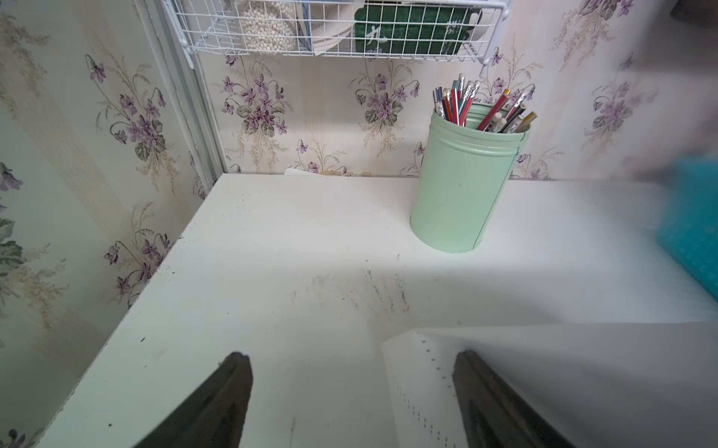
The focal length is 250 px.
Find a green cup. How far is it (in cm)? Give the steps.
Location: (469, 157)
Edge pixels: (423, 158), (499, 194)
Apparent span = sqrt((499 - 423)**2 + (194 - 158)**2) = 84 px
Real span ~ 9.5 cm
Distance from the camera = focal length * real span / apparent span = 250 * 9.5 / 84 = 28.3 cm
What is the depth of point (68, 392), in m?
0.251
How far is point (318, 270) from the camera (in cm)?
31.3
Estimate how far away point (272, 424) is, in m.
0.198
